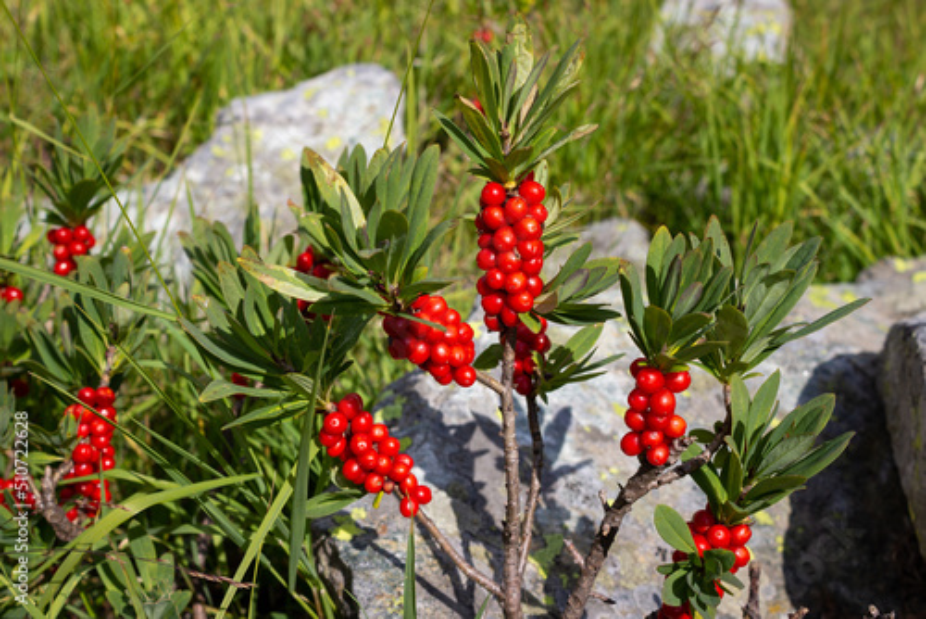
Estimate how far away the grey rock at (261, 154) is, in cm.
92.9
